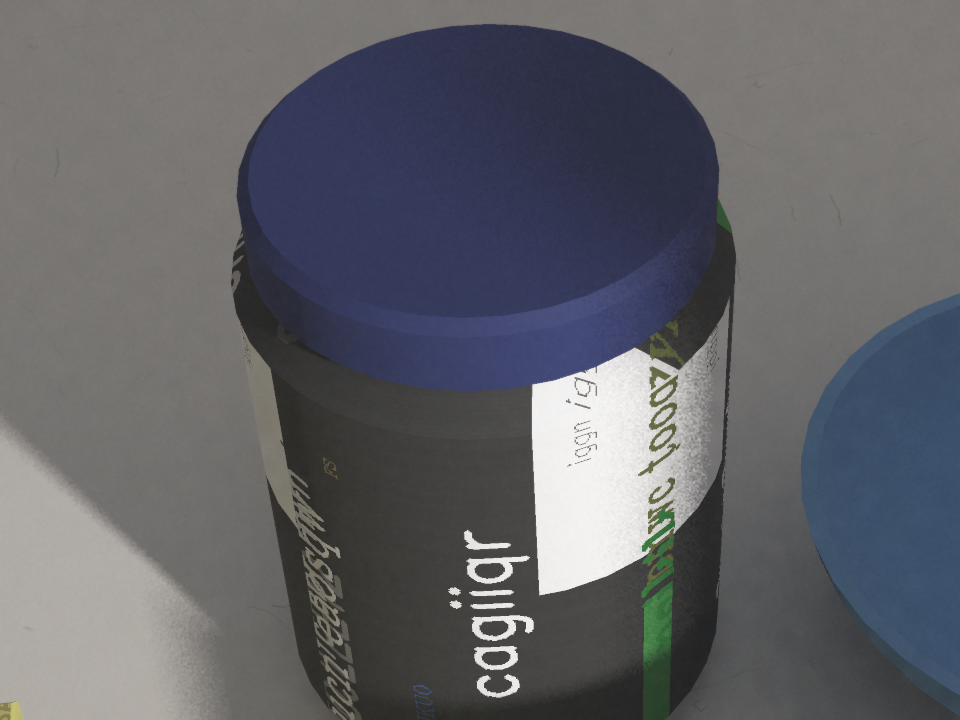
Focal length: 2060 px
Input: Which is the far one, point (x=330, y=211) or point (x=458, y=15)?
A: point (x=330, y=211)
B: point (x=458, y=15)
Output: B: point (x=458, y=15)
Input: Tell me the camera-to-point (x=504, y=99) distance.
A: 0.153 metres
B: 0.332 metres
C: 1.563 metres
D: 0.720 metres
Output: B: 0.332 metres
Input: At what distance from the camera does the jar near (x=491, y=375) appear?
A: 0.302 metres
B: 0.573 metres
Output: A: 0.302 metres
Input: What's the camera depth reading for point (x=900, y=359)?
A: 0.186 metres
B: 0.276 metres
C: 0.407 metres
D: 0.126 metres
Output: C: 0.407 metres
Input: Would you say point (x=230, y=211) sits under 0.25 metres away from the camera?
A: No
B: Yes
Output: A: No
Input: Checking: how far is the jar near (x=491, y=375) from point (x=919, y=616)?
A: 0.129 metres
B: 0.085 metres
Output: A: 0.129 metres
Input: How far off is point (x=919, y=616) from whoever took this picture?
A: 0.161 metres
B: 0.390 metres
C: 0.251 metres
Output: B: 0.390 metres
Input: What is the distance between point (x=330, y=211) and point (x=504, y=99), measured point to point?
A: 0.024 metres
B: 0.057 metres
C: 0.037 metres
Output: C: 0.037 metres
